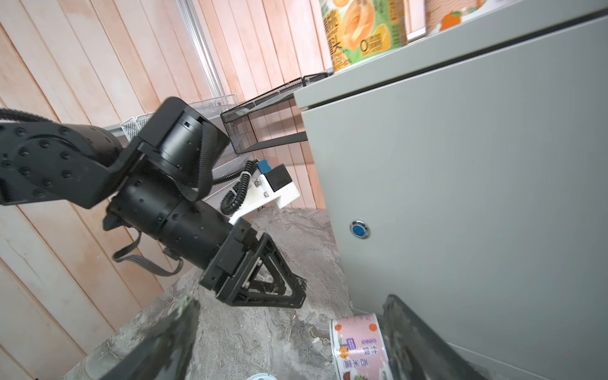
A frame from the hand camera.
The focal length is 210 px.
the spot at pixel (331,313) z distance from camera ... 38 cm
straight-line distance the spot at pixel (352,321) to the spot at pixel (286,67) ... 62 cm
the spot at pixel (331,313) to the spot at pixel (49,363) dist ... 66 cm
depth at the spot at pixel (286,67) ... 63 cm
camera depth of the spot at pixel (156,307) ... 56 cm
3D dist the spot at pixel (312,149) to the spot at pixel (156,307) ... 59 cm
